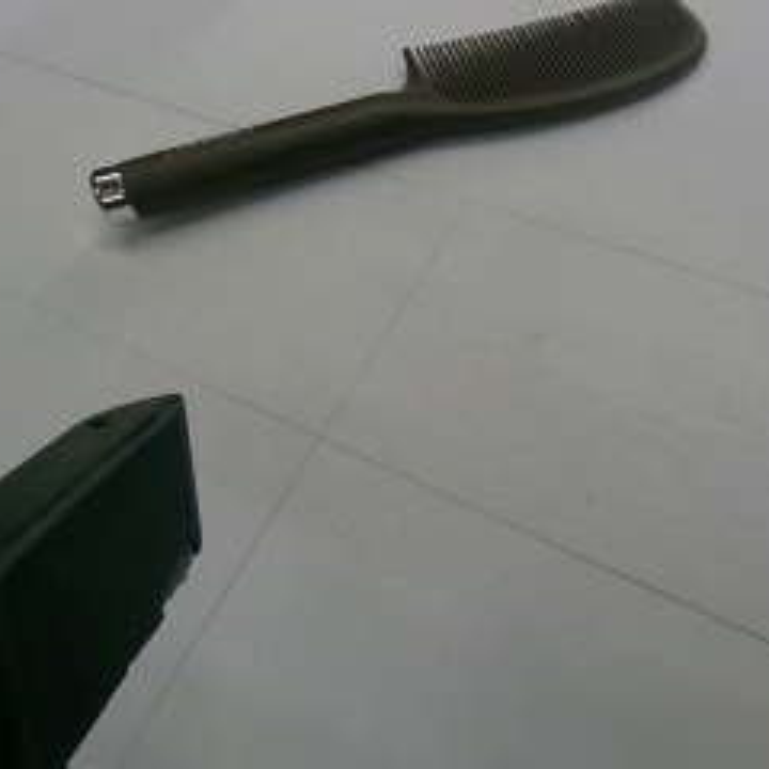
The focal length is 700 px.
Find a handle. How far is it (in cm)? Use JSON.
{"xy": [248, 161], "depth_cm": 22.4}
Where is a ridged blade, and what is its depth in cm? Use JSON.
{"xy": [549, 56], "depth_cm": 24.7}
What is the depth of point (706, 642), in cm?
16.1
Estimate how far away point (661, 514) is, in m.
0.176
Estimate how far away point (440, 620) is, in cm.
16.9
